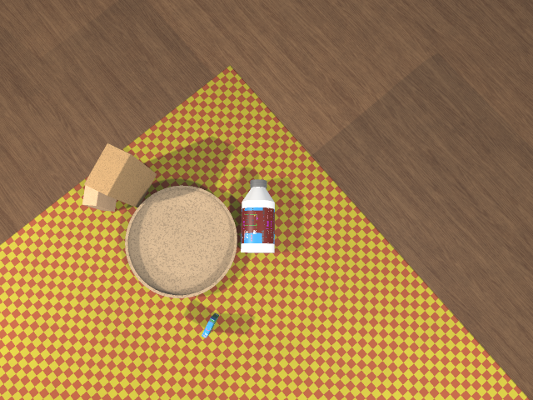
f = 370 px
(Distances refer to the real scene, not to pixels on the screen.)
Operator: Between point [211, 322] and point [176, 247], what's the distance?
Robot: 0.154 meters.
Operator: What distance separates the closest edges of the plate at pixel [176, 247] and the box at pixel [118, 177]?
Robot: 0.007 meters.
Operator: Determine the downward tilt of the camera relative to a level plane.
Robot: 81°.
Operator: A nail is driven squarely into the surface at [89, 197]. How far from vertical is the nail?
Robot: 0°.
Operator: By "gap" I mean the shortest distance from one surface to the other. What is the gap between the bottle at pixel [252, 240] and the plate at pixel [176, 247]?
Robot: 0.007 meters.
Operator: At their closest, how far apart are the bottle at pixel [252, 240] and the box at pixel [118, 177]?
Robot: 0.173 meters.
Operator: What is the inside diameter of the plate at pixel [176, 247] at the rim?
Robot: 0.189 meters.
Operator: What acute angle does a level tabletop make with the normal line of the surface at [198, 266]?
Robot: 90°.
